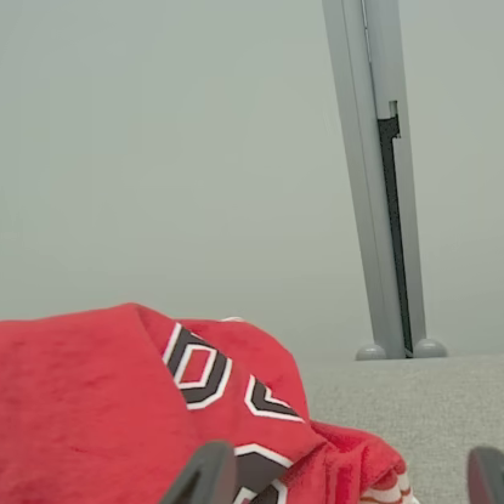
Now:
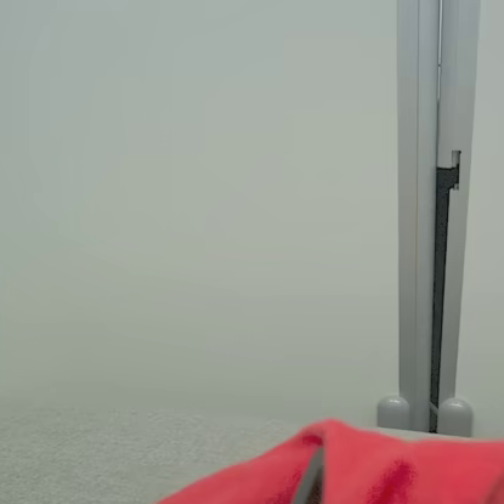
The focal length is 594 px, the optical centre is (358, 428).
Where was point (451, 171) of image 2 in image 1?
[390, 122]
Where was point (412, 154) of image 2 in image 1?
[352, 115]
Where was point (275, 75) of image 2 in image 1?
[213, 54]
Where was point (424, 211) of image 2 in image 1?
[371, 166]
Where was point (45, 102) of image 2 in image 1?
[0, 111]
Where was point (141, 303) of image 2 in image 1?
[119, 292]
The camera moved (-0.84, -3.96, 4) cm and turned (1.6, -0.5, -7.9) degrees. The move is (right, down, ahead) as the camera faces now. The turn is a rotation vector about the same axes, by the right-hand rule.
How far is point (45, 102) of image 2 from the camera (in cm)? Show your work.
In image 1: (0, 111)
Lens distortion: too large to triangulate
Depth by eye ≈ 61.8 cm
